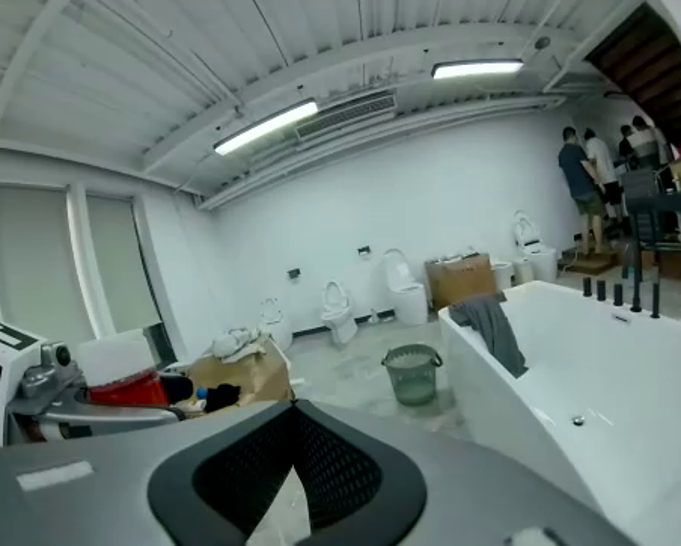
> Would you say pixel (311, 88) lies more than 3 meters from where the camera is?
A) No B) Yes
A
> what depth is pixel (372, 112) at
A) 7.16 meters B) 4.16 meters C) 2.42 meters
C
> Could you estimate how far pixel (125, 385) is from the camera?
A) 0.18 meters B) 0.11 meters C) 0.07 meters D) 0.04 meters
B
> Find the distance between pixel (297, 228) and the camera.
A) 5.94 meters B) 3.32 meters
B
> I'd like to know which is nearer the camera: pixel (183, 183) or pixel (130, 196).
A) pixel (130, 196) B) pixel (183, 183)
A
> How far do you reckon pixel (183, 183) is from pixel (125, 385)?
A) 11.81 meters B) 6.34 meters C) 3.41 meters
C
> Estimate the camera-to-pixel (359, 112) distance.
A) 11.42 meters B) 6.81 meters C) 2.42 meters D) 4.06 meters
C
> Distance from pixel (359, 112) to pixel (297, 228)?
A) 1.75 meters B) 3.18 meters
A
